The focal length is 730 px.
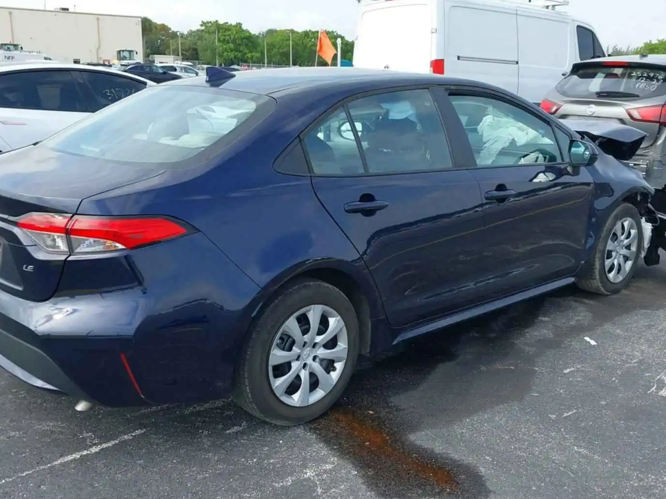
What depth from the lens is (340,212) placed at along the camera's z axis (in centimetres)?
332

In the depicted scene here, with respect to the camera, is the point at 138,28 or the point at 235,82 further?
the point at 138,28

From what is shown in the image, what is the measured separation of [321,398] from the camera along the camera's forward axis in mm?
3376

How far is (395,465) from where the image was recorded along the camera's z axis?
3.04 metres

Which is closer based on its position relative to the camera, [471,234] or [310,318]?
[310,318]

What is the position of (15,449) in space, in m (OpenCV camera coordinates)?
(-1.36, 0.85, 3.12)

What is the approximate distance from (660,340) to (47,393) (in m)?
3.57

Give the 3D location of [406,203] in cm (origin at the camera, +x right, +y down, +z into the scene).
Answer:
(36, -23, 360)

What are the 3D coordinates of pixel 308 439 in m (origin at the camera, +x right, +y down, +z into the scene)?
(-0.11, 0.85, 3.26)

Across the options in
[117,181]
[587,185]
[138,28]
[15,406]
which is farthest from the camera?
[138,28]

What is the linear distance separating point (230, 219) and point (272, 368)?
0.69 meters

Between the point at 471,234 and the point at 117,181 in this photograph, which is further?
the point at 471,234

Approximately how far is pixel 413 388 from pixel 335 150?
4.29 ft

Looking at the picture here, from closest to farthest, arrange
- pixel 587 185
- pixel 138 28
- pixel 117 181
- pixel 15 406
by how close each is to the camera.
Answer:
1. pixel 117 181
2. pixel 15 406
3. pixel 587 185
4. pixel 138 28

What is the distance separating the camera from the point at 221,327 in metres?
2.92

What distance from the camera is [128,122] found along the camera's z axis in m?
3.71

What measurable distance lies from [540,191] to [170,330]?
8.29 ft

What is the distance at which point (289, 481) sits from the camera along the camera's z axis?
2.92m

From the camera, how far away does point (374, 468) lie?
3022 millimetres

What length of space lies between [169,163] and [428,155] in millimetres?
1395

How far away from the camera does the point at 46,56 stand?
204ft

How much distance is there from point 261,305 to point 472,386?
1400 mm

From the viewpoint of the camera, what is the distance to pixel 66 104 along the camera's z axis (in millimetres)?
7154
